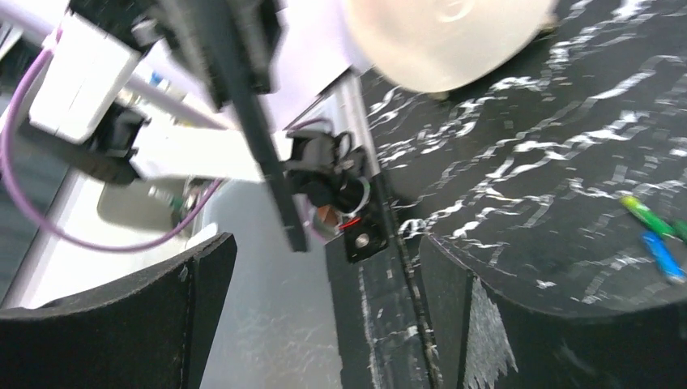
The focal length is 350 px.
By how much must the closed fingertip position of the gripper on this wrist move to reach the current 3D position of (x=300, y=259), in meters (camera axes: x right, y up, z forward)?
(-0.066, -0.085, 0.438)

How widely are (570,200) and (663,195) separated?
0.069 metres

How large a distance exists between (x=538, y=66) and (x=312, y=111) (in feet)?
1.504

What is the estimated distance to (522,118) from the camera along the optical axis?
419 mm

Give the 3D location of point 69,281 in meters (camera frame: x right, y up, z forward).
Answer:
(-1.315, -0.399, 1.662)

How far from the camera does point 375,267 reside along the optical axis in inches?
18.67

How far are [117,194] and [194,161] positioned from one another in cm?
167.1

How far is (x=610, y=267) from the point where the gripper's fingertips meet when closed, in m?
0.288

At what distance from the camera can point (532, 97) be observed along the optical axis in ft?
1.384

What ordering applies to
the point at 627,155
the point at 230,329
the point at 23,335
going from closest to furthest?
the point at 23,335, the point at 627,155, the point at 230,329

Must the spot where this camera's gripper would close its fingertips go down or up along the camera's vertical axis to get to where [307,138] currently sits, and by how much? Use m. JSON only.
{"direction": "up", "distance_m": 0.096}

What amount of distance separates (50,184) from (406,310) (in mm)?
2233

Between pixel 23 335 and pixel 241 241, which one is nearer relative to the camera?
pixel 23 335

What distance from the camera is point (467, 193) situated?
1.404 ft

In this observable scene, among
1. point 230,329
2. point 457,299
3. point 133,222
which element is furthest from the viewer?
point 133,222

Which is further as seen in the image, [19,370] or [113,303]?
[113,303]

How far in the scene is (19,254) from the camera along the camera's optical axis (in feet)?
5.776

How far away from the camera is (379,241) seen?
486mm

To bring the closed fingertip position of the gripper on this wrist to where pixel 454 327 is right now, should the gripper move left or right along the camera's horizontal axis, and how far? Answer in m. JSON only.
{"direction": "right", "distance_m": 0.040}

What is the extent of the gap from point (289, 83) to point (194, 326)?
2.266ft

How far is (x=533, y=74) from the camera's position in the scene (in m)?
0.435

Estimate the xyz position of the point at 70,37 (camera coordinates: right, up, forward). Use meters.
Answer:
(-0.223, 0.131, 0.284)

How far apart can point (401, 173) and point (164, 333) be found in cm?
45.0

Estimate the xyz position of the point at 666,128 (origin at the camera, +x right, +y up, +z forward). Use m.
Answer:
(0.295, 0.064, 0.318)

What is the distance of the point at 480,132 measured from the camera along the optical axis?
0.452 m

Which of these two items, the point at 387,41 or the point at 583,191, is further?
the point at 387,41

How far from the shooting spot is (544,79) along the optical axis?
42.1 cm
